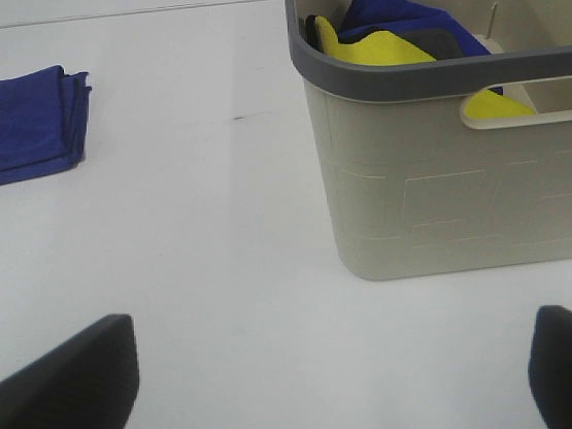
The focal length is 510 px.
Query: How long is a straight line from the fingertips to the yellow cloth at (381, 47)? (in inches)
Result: 16.8
